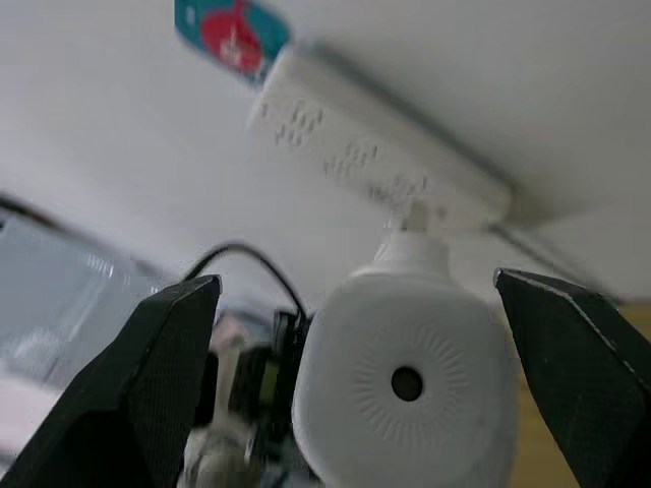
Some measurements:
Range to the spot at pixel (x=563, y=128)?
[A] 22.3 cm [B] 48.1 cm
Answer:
A
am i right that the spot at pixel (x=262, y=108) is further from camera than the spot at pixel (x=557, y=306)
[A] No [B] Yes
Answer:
B
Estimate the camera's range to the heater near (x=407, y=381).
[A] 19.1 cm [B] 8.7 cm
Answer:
B
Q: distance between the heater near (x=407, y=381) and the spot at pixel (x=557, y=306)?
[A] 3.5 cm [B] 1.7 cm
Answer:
A
